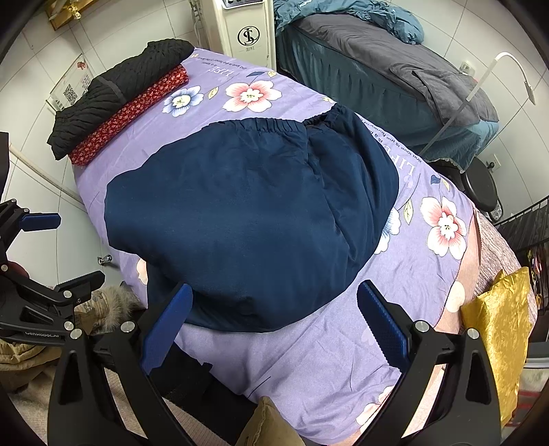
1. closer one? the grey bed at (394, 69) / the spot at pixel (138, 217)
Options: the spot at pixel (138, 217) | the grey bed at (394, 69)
the spot at pixel (138, 217)
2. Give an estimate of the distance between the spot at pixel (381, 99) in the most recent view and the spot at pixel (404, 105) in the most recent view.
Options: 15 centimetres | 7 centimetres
15 centimetres
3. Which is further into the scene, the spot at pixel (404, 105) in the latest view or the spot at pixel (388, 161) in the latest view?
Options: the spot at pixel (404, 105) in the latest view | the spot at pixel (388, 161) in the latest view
the spot at pixel (404, 105) in the latest view
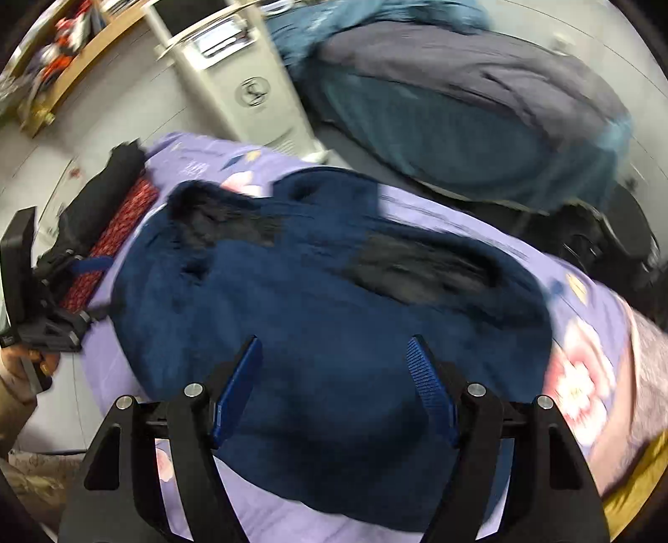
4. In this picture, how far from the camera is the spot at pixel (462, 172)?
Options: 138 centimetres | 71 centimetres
71 centimetres
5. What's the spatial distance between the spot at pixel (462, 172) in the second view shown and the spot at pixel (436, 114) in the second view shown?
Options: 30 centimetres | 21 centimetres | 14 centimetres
21 centimetres
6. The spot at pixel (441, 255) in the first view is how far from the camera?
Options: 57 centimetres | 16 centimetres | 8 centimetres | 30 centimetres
30 centimetres
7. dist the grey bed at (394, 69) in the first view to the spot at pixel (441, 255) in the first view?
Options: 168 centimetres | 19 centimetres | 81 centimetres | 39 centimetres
81 centimetres
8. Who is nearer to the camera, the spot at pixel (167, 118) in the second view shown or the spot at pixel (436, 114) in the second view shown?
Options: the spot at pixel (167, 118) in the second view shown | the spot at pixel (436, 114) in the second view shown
the spot at pixel (436, 114) in the second view shown
